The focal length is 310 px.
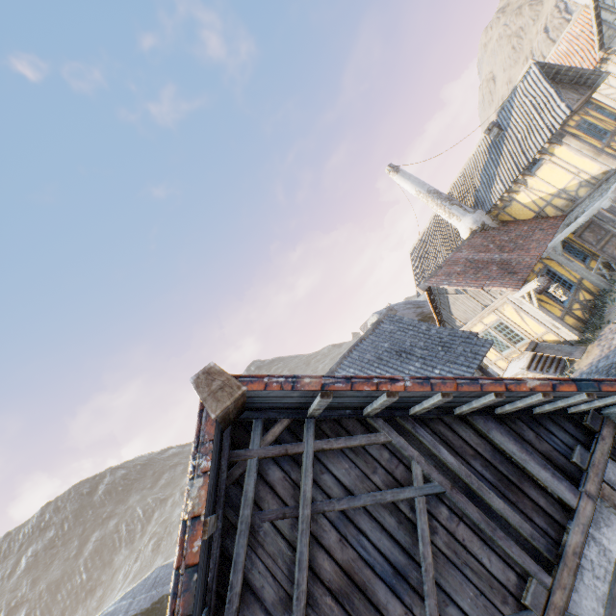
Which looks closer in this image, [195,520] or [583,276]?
[195,520]

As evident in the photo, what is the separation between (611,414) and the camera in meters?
3.15

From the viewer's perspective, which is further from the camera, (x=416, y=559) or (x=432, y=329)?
(x=432, y=329)

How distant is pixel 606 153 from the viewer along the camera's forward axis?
12.8 meters

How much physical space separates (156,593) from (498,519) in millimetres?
22275

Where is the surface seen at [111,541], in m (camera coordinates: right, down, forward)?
(-43.34, 51.39, 67.81)

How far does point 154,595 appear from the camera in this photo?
55.1 ft

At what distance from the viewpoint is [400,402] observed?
2.67m

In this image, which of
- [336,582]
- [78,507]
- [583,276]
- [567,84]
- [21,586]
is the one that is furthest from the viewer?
[78,507]

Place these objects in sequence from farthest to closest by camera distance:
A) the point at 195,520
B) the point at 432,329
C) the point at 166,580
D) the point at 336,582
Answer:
the point at 166,580
the point at 432,329
the point at 336,582
the point at 195,520

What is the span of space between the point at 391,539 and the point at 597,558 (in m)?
2.06

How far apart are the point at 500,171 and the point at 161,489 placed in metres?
95.6

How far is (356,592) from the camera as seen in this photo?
2.21 meters

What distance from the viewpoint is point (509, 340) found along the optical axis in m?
13.4

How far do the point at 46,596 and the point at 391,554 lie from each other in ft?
309

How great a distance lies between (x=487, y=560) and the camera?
7.97 ft

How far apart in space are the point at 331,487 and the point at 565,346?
13.1m

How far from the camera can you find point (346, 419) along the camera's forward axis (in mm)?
2826

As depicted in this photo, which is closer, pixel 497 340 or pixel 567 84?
pixel 497 340

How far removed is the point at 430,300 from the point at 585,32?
69.5 ft

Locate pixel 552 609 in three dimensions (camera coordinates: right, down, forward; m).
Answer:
(1.82, 2.24, 2.29)

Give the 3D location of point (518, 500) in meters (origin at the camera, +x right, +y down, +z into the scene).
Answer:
(1.84, 1.68, 2.70)

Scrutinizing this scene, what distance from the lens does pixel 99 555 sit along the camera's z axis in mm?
65250
